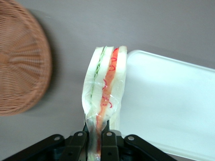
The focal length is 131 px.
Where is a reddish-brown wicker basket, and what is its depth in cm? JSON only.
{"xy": [20, 67], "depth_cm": 34.7}
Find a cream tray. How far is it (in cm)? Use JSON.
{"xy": [168, 104], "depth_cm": 35.9}
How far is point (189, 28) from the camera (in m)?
0.317
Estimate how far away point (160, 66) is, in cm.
33.9
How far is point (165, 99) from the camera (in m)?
0.357
